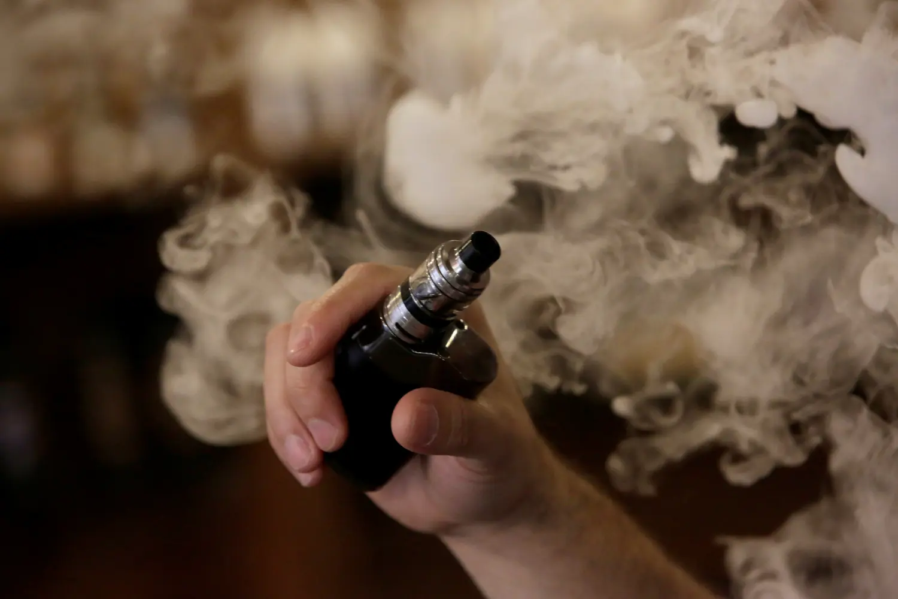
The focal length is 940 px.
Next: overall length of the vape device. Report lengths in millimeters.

Around 118 mm, longest side.

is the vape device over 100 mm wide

no

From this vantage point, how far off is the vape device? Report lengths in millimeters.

The vape device sits about 387 mm away.

